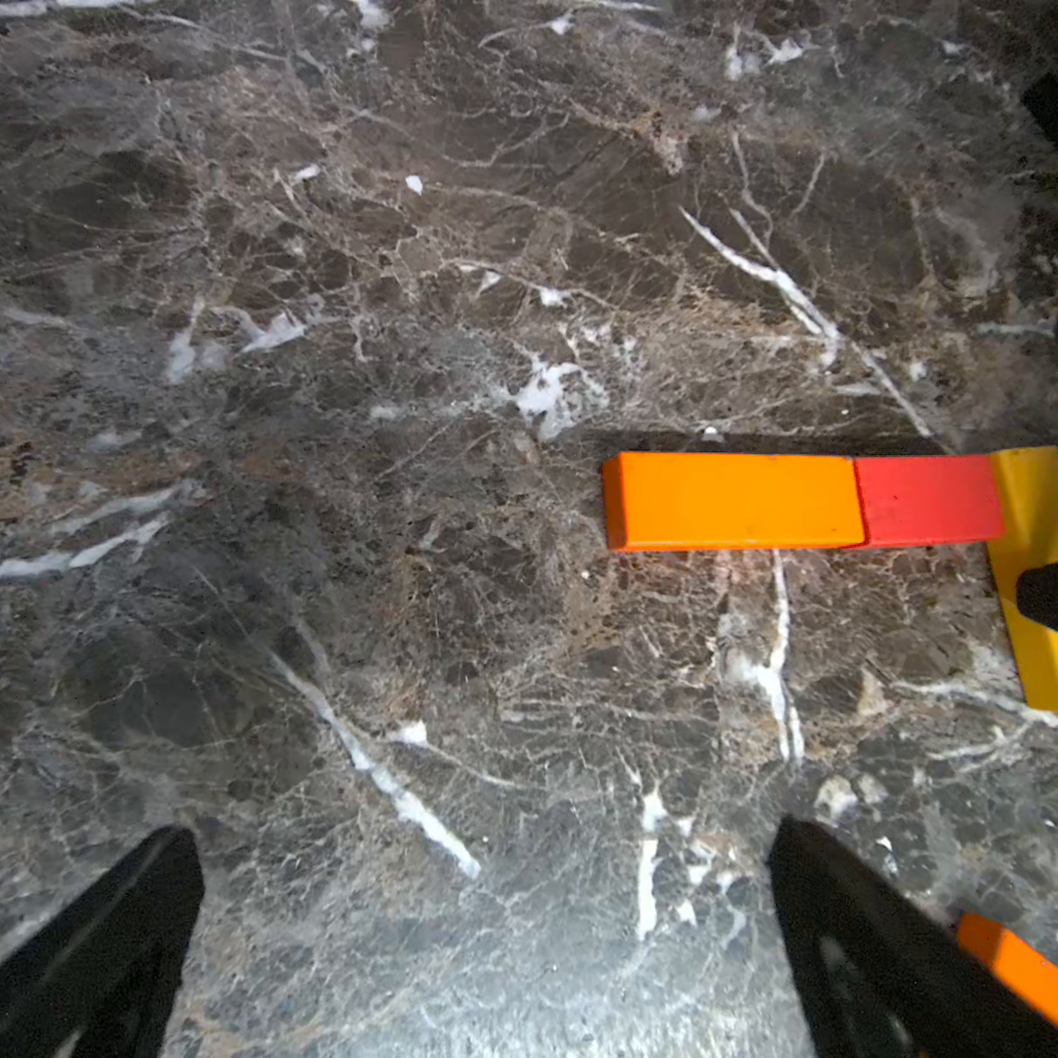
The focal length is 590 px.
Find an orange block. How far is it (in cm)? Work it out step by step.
Location: (681, 501)
Edge pixels: (732, 453), (734, 548)
Span in the image = sqrt((734 - 732)^2 + (548 - 453)^2) = 95 px
Real span: about 3.0 cm
Depth = focal length * real span / span in the image = 590 * 3.0 / 95 = 18.6 cm
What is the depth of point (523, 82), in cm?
22.8
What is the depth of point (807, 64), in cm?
26.1
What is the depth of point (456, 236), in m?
0.21
